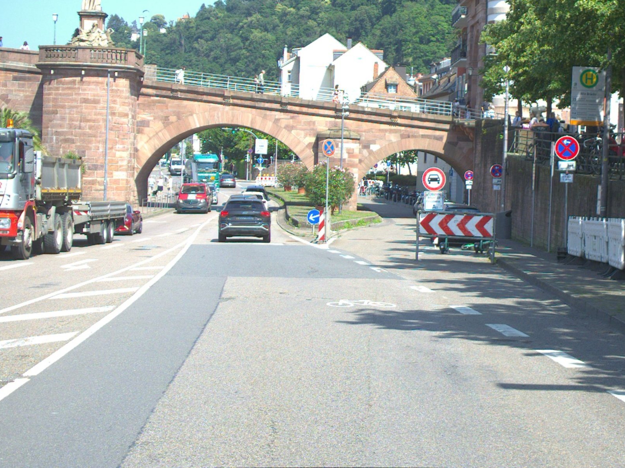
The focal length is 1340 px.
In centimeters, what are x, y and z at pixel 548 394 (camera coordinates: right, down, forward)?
(179, 121, 1015)

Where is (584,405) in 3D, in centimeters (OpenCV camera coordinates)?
(198, 123, 969)

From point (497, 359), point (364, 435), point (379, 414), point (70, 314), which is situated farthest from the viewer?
point (70, 314)

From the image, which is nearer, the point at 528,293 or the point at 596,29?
the point at 528,293

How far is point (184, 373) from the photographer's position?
11.3 meters

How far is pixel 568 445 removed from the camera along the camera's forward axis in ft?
26.6

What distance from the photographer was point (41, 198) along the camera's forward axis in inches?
1269

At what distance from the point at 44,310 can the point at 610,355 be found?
751 centimetres

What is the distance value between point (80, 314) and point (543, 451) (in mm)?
9202

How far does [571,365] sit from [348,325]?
4.07 metres

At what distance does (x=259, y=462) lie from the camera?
24.9ft

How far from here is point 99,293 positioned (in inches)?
779

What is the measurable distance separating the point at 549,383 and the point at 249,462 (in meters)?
3.81

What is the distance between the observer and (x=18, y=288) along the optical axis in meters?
20.4

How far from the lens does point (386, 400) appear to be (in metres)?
9.81

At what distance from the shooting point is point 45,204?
3280 centimetres

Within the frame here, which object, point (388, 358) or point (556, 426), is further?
point (388, 358)

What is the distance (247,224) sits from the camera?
146ft

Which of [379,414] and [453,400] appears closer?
[379,414]

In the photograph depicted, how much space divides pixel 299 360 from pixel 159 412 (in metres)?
3.04

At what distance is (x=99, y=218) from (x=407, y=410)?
3149 cm

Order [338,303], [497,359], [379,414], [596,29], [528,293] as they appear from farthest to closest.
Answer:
[596,29] > [528,293] > [338,303] > [497,359] > [379,414]

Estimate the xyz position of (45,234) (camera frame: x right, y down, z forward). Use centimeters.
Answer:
(-643, 1, 3233)
